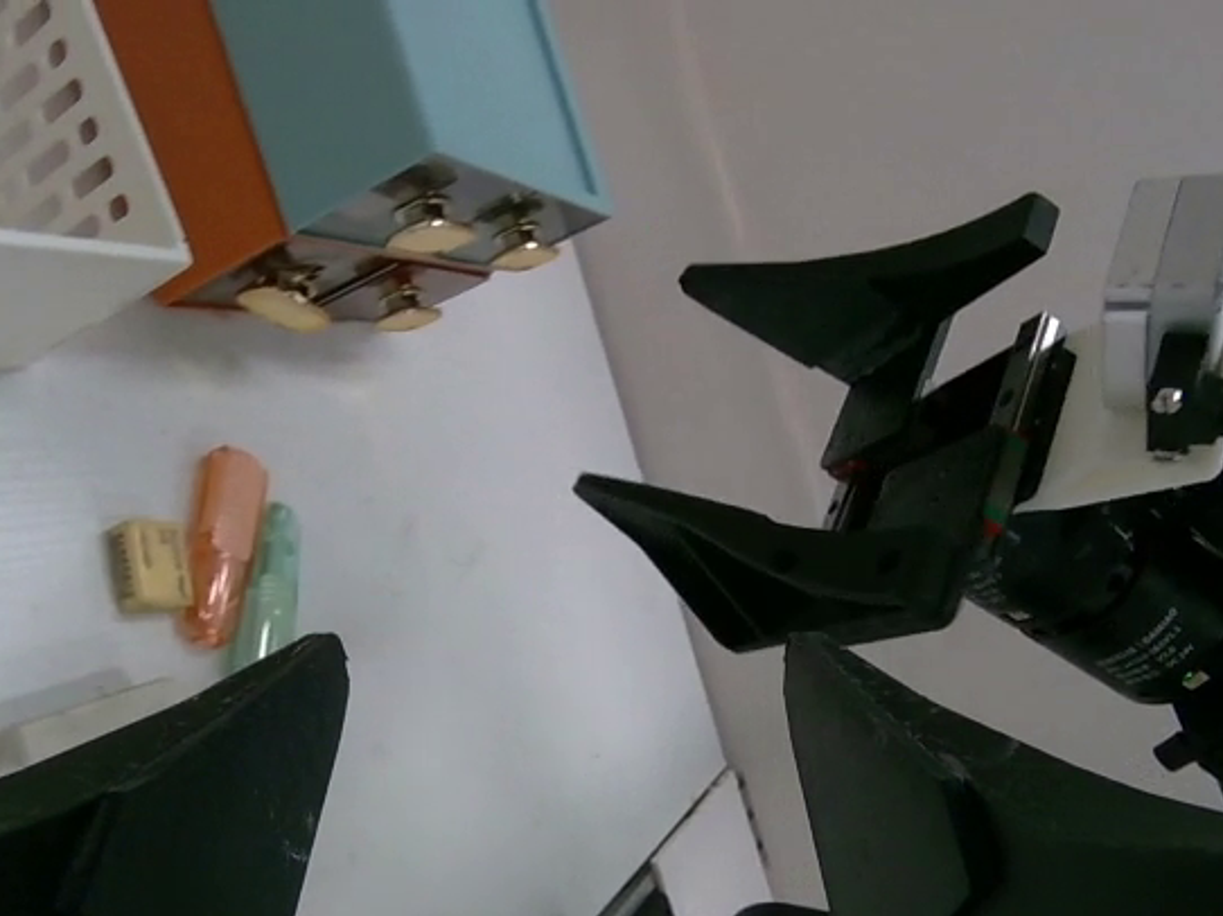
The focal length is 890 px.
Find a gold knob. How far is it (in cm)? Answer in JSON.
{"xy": [429, 231], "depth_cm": 33.7}
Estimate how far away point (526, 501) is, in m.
0.591
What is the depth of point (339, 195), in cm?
31.4
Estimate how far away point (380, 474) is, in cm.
46.5
